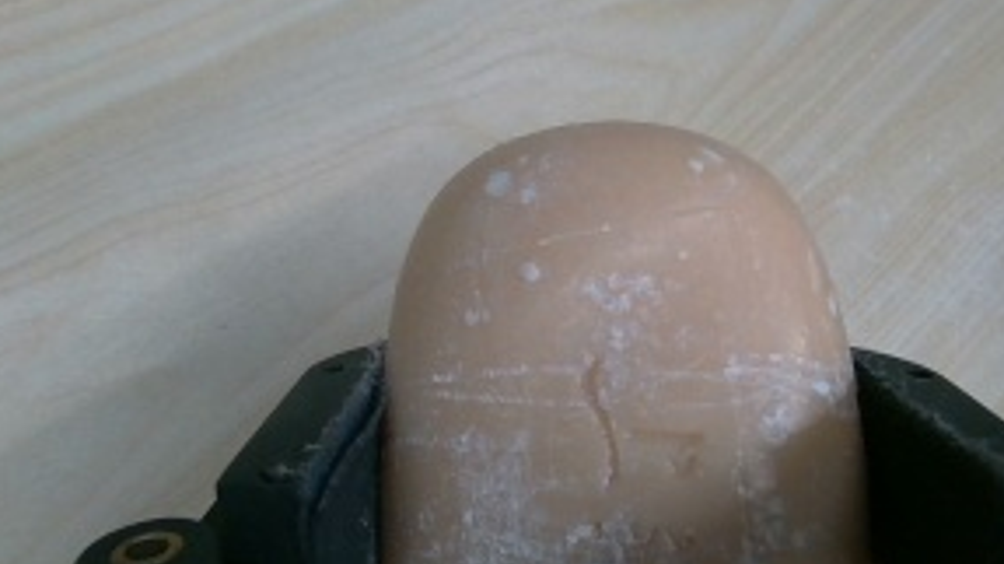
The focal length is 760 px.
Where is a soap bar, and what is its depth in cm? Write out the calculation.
Position in the image: (627, 555)
Opposite edges: (386, 448), (858, 448)
Size in pixels = 858 - 386 = 472 px
True size ~ 5.1 cm
Distance = focal length * true size / size in pixels = 760 * 5.1 / 472 = 8.2 cm
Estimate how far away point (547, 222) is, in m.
0.081
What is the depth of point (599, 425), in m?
0.076
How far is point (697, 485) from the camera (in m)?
0.075
